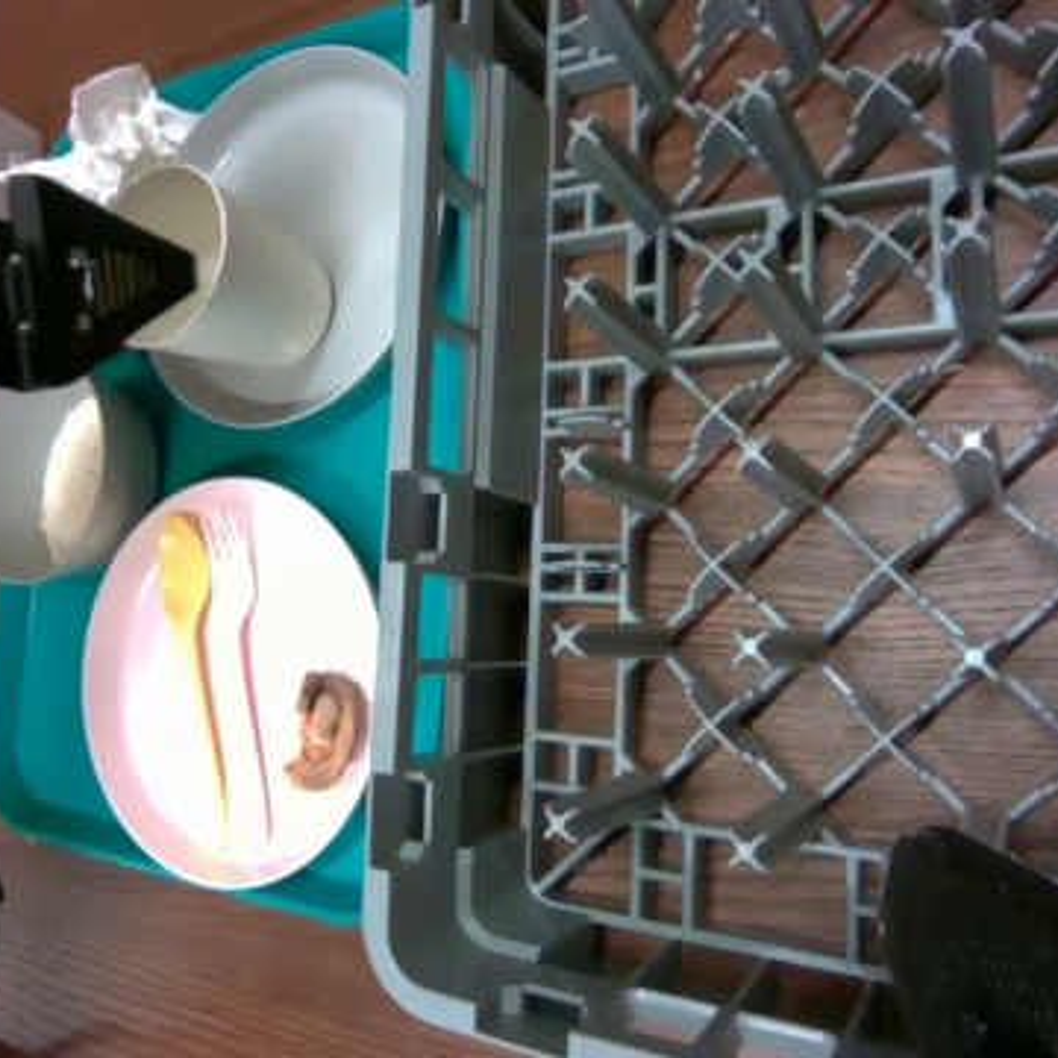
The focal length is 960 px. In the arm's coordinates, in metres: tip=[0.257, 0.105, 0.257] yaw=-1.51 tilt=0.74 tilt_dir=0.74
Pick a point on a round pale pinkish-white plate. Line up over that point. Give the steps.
Round pale pinkish-white plate: at (312, 618)
Where the gripper would land: (828, 718)
Error right in the image ~ -0.219 m
Error up in the image ~ 0.034 m
Image right, in the arm's axes = (cos(yaw), sin(yaw)) = (cos(-1.51), sin(-1.51)) = (0.061, -0.998)
Image up, in the arm's axes = (-sin(yaw), cos(yaw)) = (0.998, 0.061)
Move = error right * image right + error up * image up = -0.219 * (0.061, -0.998) + 0.034 * (0.998, 0.061) = (0.021, 0.221) m
Target = tip + move = (0.257, 0.105) + (0.021, 0.221) = (0.278, 0.326) m
Distance to move = sqrt(0.021**2 + 0.221**2) = 0.222 m
Lined up already (within 0.02 m)? 0.222 >= 0.02, so no
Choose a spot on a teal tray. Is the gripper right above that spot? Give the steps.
Teal tray: at (318, 454)
Where the gripper would land: (828, 718)
Error right in the image ~ -0.223 m
Error up in the image ~ 0.112 m
Image right, in the arm's axes = (cos(yaw), sin(yaw)) = (cos(-1.51), sin(-1.51)) = (0.061, -0.998)
Image up, in the arm's axes = (-sin(yaw), cos(yaw)) = (0.998, 0.061)
Move = error right * image right + error up * image up = -0.223 * (0.061, -0.998) + 0.112 * (0.998, 0.061) = (0.098, 0.229) m
Target = tip + move = (0.257, 0.105) + (0.098, 0.229) = (0.355, 0.334) m
Distance to move = sqrt(0.098**2 + 0.229**2) = 0.249 m
Lined up (within 0.02 m)? 0.249 >= 0.02, so no
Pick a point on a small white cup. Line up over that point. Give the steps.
Small white cup: at (254, 318)
Where the gripper would land: (828, 718)
Error right in the image ~ -0.216 m
Error up in the image ~ 0.158 m
Image right, in the arm's axes = (cos(yaw), sin(yaw)) = (cos(-1.51), sin(-1.51)) = (0.061, -0.998)
Image up, in the arm's axes = (-sin(yaw), cos(yaw)) = (0.998, 0.061)
Move = error right * image right + error up * image up = -0.216 * (0.061, -0.998) + 0.158 * (0.998, 0.061) = (0.145, 0.225) m
Target = tip + move = (0.257, 0.105) + (0.145, 0.225) = (0.402, 0.330) m
Distance to move = sqrt(0.145**2 + 0.225**2) = 0.268 m
Lined up already (within 0.02 m)? 0.268 >= 0.02, so no
